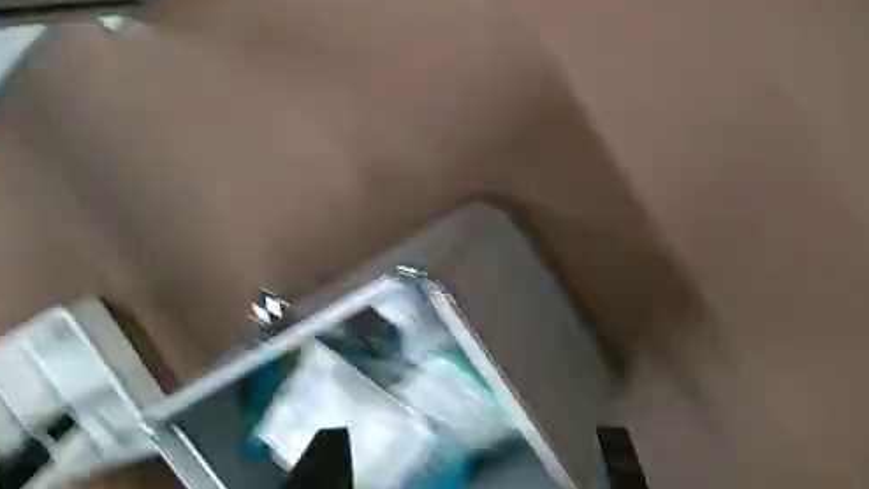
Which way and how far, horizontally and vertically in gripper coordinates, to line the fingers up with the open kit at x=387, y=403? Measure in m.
To line the gripper up with the open kit at x=387, y=403 in its own frame, it should move 0.071m left and 0.096m down.

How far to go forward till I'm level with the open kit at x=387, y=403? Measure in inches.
The open kit at x=387, y=403 lies ahead of the gripper tips, along the gripper axis, by 10.2in.

